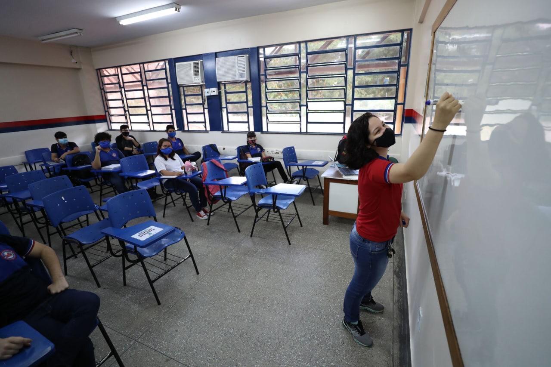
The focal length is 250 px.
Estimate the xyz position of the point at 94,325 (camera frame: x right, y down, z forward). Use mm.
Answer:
(-1190, 931, 1661)

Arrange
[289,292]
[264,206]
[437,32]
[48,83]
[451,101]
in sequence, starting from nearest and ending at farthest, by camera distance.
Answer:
[451,101] → [437,32] → [289,292] → [264,206] → [48,83]

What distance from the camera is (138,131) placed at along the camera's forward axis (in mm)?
7594

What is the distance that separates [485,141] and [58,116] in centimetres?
960

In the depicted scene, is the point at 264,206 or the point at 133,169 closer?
the point at 264,206

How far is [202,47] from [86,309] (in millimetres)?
5974

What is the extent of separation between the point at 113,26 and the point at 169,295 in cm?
615

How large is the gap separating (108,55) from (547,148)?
31.0 ft

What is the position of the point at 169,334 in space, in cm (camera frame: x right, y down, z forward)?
(-88, 125, 211)

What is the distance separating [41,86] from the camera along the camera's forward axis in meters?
6.84

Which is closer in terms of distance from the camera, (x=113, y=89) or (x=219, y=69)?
(x=219, y=69)

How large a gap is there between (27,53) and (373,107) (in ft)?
27.5

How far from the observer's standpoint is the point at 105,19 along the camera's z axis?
5.15 m

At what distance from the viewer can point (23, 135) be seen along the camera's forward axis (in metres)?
6.58

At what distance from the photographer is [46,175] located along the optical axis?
700 cm

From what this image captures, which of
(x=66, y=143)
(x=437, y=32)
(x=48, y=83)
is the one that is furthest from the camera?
(x=48, y=83)

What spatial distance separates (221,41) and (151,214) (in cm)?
465

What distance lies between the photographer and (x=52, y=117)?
23.4 feet

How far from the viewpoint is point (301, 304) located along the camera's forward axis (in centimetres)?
235

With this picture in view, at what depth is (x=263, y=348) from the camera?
1948 mm

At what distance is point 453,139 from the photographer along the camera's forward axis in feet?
3.59

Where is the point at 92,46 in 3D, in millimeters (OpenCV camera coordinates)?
(-5392, -4030, 7457)

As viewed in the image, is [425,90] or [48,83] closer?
[425,90]
